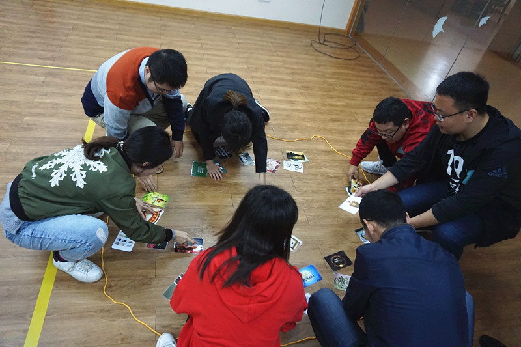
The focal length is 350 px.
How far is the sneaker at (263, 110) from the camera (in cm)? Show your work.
Edge pixels: (255, 98), (267, 122)
True size across the line of sight ≈ 23.4 cm
Apparent size = √((267 - 255)² + (122 - 98)²) = 27 px
Depth = focal length × true size / apparent size = 350 × 23.4 / 27 = 303.3 cm
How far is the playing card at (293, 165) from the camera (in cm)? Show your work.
Edge pixels: (283, 164), (303, 168)
True size across the line of sight ≈ 15.7 cm
Apparent size = √((303 - 283)² + (168 - 164)²) = 20 px
Depth = focal length × true size / apparent size = 350 × 15.7 / 20 = 274.8 cm
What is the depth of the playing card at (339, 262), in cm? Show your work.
Edge pixels: (328, 264), (348, 257)
True size across the line of sight ≈ 12.6 cm
Apparent size = √((348 - 328)² + (264 - 257)²) = 21 px
Depth = focal length × true size / apparent size = 350 × 12.6 / 21 = 210.0 cm
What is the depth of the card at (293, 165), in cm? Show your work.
Edge pixels: (283, 164), (303, 168)
True size across the line of sight ≈ 15.7 cm
Apparent size = √((303 - 283)² + (168 - 164)²) = 20 px
Depth = focal length × true size / apparent size = 350 × 15.7 / 20 = 274.8 cm
